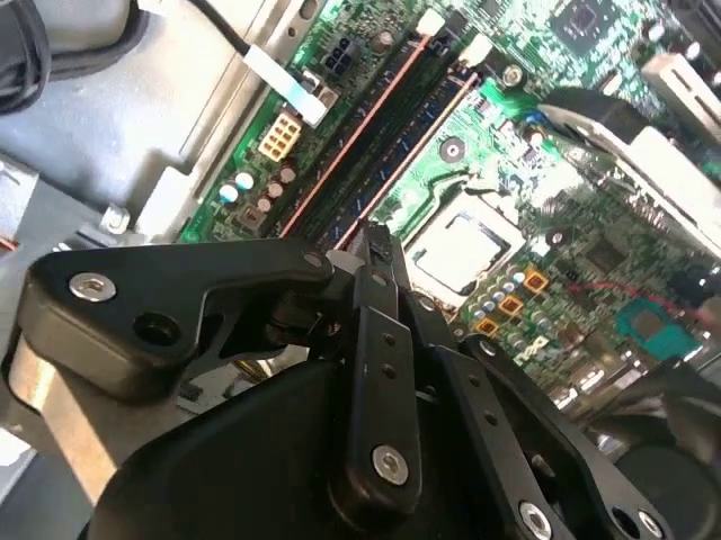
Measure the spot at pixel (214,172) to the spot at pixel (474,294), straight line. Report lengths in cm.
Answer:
14.8
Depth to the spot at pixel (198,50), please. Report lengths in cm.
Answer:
19.5
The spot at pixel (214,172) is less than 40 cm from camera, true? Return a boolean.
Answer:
True
